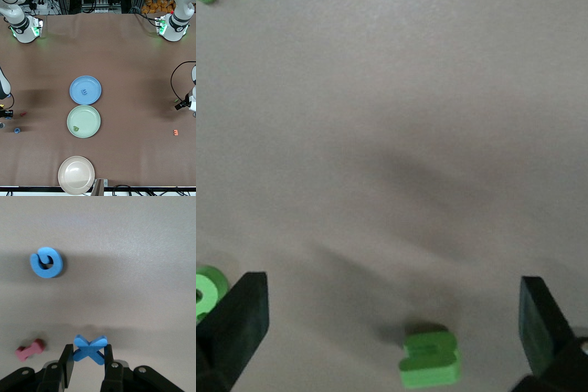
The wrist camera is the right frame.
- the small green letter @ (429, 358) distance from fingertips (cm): 4
